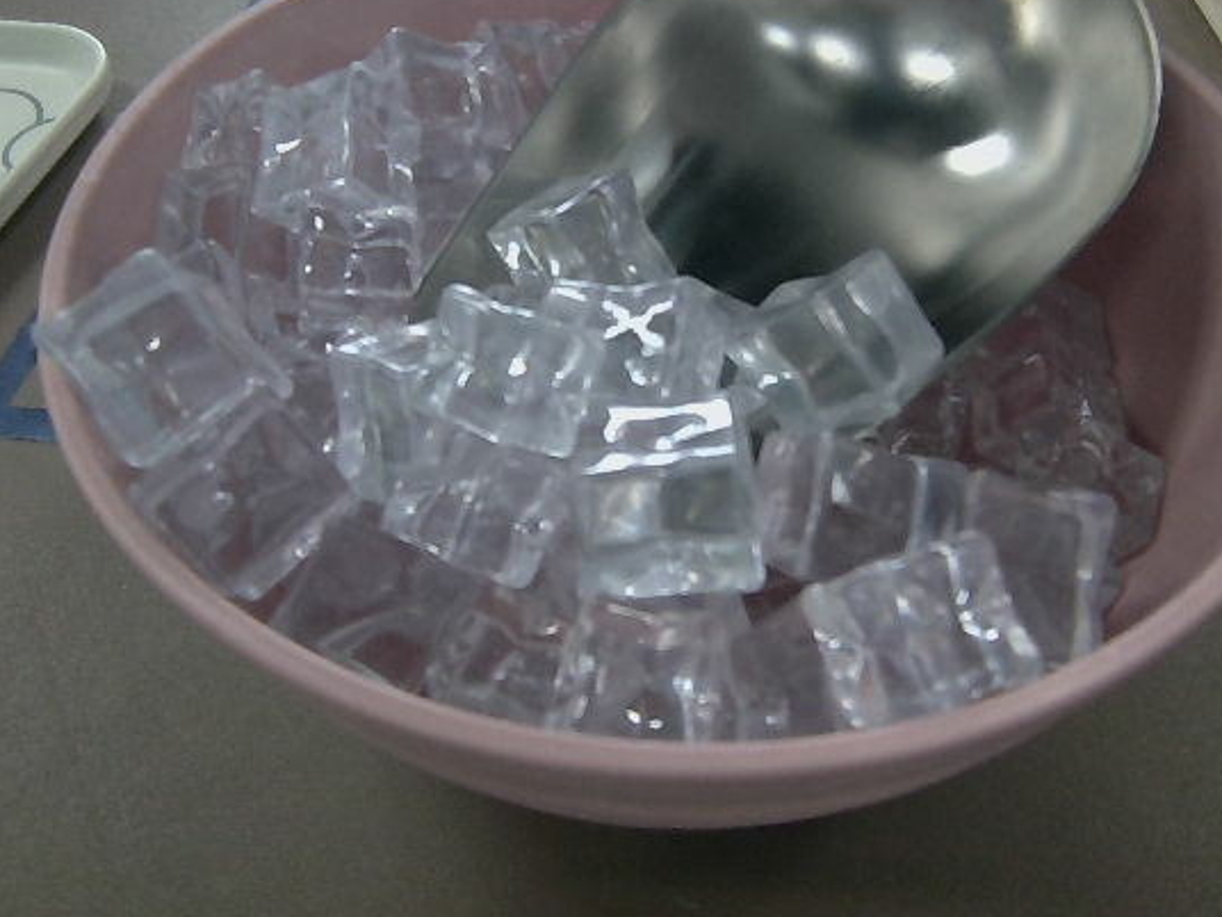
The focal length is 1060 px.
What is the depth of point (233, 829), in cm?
19.8
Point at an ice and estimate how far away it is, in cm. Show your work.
Position in the image: (840, 347)
Edge pixels: (794, 283), (882, 419)
Size in pixels = sqrt((882 - 794)^2 + (419 - 283)^2) = 162 px
Actual size ≈ 2.7 cm
Depth = focal length * actual size / size in pixels = 1060 * 2.7 / 162 = 17.7 cm
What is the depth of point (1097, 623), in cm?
15.3
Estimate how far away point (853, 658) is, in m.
0.144
